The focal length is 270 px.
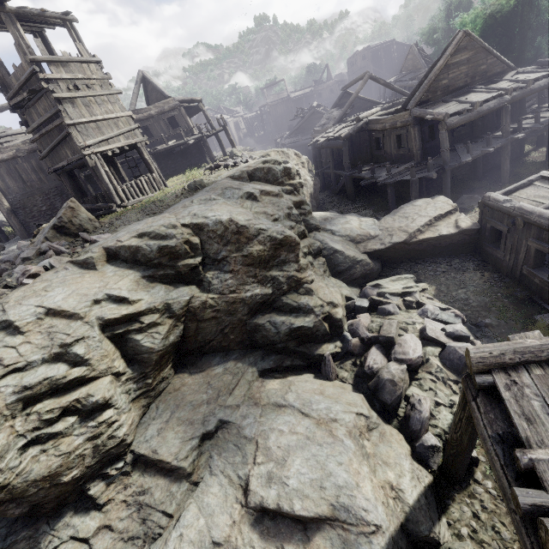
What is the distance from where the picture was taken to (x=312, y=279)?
32.5ft

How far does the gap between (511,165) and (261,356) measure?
2325 centimetres

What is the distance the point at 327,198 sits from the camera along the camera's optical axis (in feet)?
81.1

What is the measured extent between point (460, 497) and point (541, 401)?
4.49 meters

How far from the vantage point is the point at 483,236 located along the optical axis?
12.3 meters

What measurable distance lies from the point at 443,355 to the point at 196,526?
25.4 feet

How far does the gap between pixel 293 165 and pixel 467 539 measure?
1651cm

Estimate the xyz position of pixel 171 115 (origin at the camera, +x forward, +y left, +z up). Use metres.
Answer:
(22.84, 8.53, 13.24)

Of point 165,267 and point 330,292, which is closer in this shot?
point 165,267

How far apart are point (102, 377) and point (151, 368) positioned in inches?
44.2

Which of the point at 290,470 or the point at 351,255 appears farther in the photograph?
the point at 351,255

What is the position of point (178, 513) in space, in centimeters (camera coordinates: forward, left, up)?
(622, 217, -541)

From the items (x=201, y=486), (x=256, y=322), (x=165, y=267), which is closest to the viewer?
(x=201, y=486)

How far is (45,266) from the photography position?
7402mm

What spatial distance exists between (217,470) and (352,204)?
65.6ft

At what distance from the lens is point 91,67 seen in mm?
13273

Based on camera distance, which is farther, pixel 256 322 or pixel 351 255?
pixel 351 255

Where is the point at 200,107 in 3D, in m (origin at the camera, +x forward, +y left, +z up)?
(24.12, 6.52, 14.66)

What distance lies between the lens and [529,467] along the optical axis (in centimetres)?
306

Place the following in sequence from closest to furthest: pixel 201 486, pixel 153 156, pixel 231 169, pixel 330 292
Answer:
pixel 201 486, pixel 330 292, pixel 231 169, pixel 153 156

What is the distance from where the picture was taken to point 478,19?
24594 millimetres

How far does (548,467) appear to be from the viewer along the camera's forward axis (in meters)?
2.97

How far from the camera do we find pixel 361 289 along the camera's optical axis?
39.0 feet
